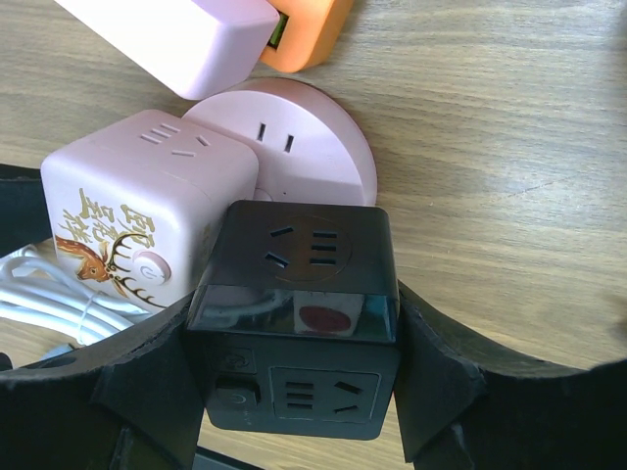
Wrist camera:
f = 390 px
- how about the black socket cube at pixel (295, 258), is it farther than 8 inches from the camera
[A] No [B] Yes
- A
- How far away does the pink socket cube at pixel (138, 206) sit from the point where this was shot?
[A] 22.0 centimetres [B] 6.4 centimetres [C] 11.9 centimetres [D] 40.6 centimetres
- C
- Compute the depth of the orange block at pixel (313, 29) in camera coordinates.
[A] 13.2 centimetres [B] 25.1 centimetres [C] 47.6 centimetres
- A
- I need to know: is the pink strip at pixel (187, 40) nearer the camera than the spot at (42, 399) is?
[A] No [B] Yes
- A
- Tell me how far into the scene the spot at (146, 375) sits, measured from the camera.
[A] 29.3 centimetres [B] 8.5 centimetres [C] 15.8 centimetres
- B
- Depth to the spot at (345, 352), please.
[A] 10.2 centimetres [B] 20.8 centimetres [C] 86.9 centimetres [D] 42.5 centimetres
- A
